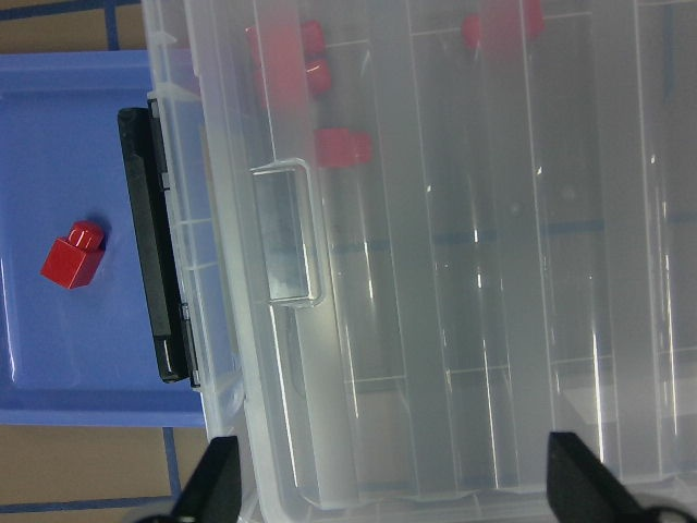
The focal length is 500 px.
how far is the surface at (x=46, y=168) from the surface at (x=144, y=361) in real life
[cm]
20.1 centimeters
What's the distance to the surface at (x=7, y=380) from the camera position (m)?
0.487 meters
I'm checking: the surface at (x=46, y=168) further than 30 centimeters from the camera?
yes
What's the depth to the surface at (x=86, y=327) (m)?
0.482 meters
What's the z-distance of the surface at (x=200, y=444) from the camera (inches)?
19.4 inches
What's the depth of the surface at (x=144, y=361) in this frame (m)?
0.483 meters
